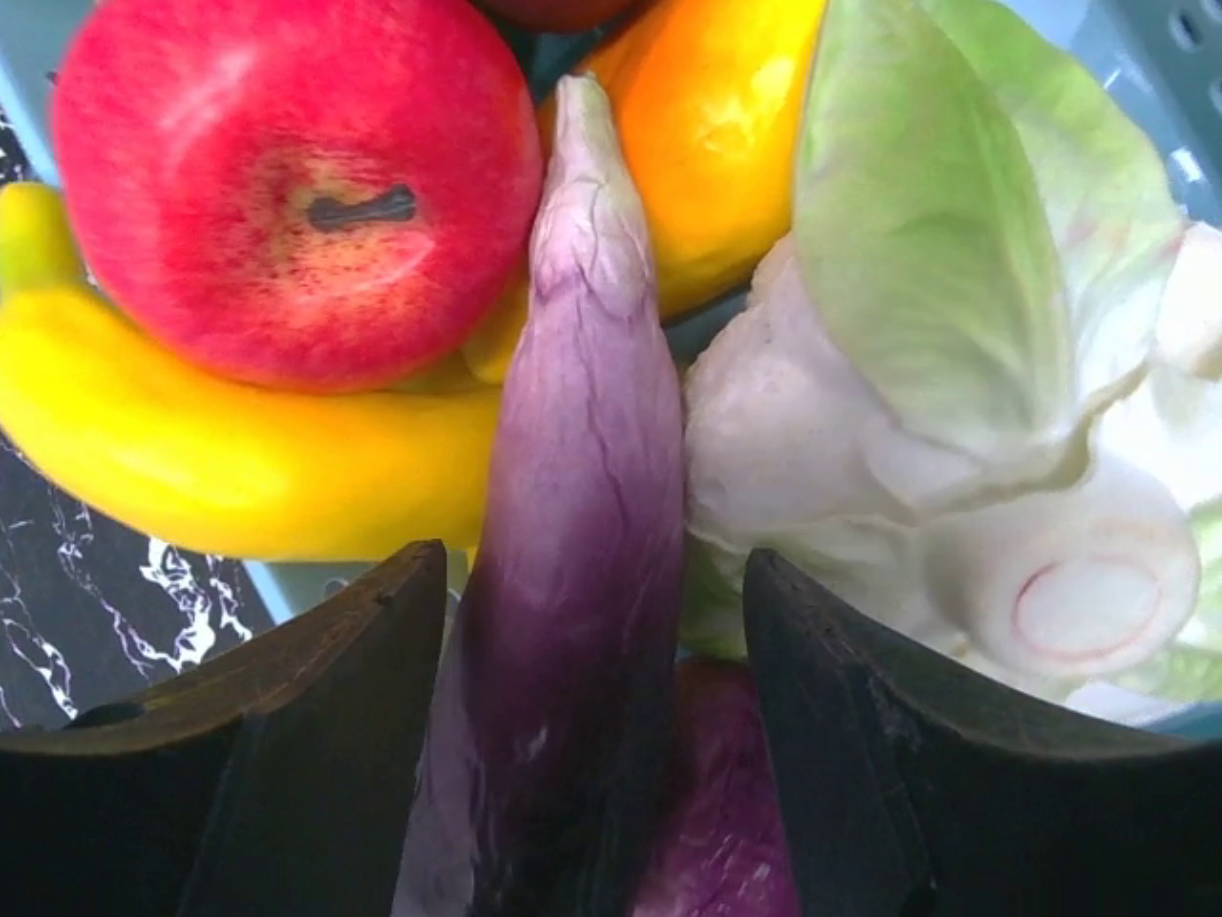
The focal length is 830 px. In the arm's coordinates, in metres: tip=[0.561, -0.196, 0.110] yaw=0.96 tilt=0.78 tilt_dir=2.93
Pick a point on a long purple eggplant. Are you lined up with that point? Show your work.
Long purple eggplant: pixel (548, 725)
Where the gripper would land if it went straight down: (590, 564)
Error right in the image: about 0.002 m
Error up in the image: about -0.019 m
Image right, in the arm's axes = (cos(yaw), sin(yaw)) = (cos(0.96), sin(0.96)) = (0.574, 0.819)
Image up, in the arm's axes = (-sin(yaw), cos(yaw)) = (-0.819, 0.574)
Move = error right * image right + error up * image up = 0.002 * (0.574, 0.819) + (-0.019) * (-0.819, 0.574) = (0.017, -0.009) m
Goal = tip + move = (0.561, -0.196) + (0.017, -0.009) = (0.578, -0.205) m
Length of the move = sqrt(0.017^2 + (-0.009)^2) = 0.019 m
Lined up (within 0.02 m)? 0.019 < 0.02, so yes
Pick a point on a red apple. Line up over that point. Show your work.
Red apple: pixel (300, 163)
Where the gripper would land if it went straight down: (590, 564)
Error right in the image: about -0.032 m
Error up in the image: about 0.067 m
Image right, in the arm's axes = (cos(yaw), sin(yaw)) = (cos(0.96), sin(0.96)) = (0.574, 0.819)
Image up, in the arm's axes = (-sin(yaw), cos(yaw)) = (-0.819, 0.574)
Move = error right * image right + error up * image up = -0.032 * (0.574, 0.819) + 0.067 * (-0.819, 0.574) = (-0.073, 0.012) m
Goal = tip + move = (0.561, -0.196) + (-0.073, 0.012) = (0.488, -0.184) m
Length of the move = sqrt((-0.073)^2 + 0.012^2) = 0.074 m
Lined up to begin with (within 0.02 m)? 0.074 >= 0.02, so no
